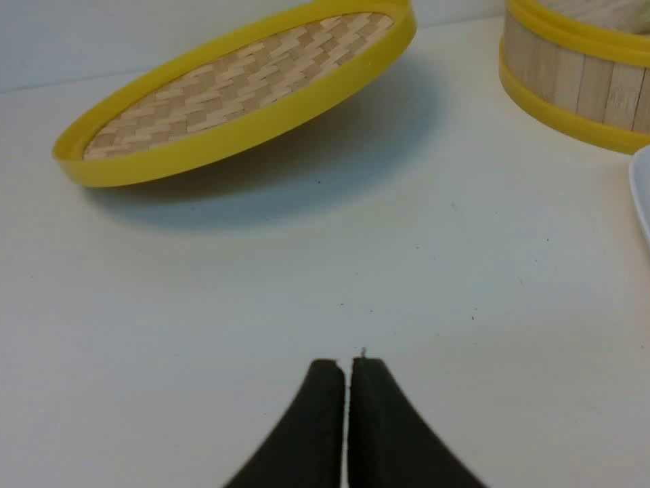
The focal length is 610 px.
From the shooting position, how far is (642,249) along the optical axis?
0.318 meters

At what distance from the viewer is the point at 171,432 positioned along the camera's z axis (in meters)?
0.271

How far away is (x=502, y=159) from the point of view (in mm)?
394

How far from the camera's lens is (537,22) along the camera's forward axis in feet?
1.312

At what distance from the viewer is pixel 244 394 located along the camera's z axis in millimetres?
281

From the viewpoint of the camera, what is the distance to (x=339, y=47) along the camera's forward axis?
44.4cm

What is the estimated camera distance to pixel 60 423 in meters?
0.282

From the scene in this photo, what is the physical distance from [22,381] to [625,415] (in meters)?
0.277

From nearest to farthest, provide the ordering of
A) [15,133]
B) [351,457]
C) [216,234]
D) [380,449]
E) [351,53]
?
[380,449], [351,457], [216,234], [351,53], [15,133]

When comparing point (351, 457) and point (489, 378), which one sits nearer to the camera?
point (351, 457)

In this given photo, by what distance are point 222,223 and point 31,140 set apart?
0.213 m

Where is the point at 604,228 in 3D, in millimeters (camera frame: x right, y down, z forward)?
(153, -9, 335)

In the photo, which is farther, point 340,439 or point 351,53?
point 351,53

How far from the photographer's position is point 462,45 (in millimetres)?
523

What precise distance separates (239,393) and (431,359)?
0.090m

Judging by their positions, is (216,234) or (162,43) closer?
(216,234)

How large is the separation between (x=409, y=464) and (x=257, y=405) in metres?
0.207

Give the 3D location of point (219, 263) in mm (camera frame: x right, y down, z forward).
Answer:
(-60, 11, 352)

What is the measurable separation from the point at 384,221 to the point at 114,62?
1.096 ft

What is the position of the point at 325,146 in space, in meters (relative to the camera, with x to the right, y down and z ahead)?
(0.000, -0.068, 0.430)

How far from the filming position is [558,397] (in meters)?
0.259

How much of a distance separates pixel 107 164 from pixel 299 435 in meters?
0.291

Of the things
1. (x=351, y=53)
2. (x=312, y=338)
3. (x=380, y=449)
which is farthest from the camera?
(x=351, y=53)
